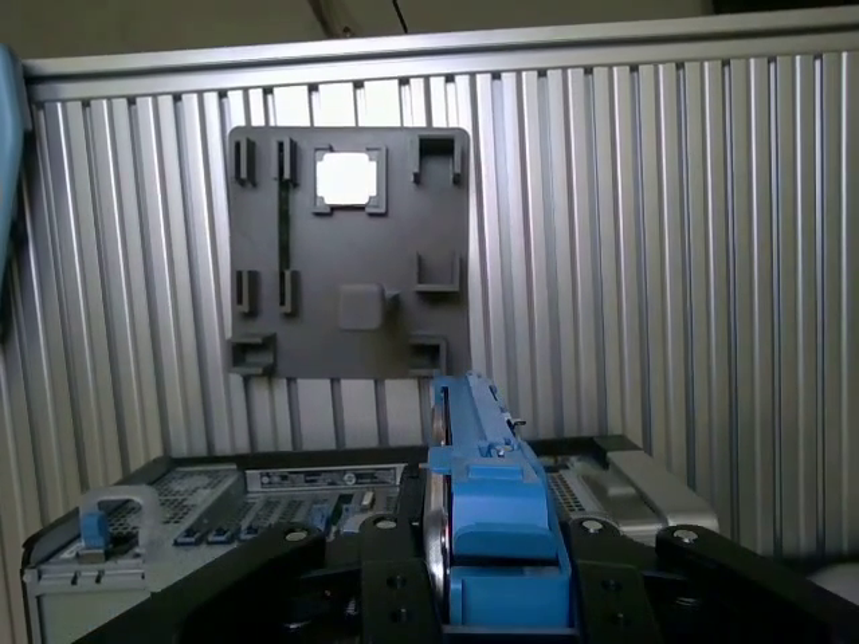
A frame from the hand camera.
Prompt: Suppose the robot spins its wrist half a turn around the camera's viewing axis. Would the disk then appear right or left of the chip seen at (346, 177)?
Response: left

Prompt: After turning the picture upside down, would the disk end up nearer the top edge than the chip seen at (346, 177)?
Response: yes

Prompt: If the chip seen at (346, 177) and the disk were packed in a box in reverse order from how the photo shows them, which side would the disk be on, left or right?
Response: left

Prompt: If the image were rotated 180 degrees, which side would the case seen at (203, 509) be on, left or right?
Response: right

